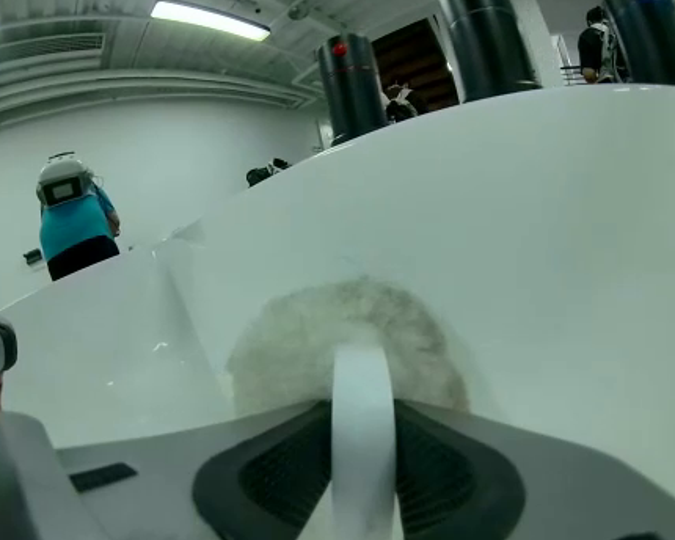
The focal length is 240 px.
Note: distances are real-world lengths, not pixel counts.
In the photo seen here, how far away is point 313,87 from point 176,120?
198.5cm

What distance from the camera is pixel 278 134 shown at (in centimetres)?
343.0

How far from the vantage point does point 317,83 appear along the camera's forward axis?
308.4 centimetres

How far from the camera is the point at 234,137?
291.2cm

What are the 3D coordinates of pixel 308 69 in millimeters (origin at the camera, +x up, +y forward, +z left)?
(2656, 2652, 453)

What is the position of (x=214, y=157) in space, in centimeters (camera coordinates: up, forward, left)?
(141.0, 273.0, 157.3)

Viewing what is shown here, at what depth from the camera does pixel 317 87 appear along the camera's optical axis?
315.1 centimetres

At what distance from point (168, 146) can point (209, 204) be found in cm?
83.4

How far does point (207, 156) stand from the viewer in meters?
2.668

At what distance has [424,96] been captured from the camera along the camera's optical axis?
3.039 metres

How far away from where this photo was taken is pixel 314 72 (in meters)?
2.820

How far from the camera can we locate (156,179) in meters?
2.238

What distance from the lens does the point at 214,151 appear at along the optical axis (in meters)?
2.727

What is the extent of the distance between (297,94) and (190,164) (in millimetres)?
1882

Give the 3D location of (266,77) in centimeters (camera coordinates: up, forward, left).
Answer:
(262.6, 274.3, 104.0)
